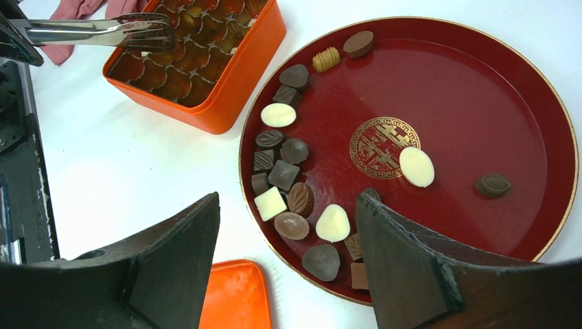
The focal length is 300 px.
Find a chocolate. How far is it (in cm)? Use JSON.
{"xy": [320, 260], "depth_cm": 26.6}
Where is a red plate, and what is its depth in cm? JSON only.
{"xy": [443, 92], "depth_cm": 31.1}
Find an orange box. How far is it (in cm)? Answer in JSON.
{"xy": [213, 116], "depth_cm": 33.7}
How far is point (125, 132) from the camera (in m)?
0.413
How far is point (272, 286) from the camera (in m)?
0.288
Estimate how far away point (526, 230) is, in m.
0.248
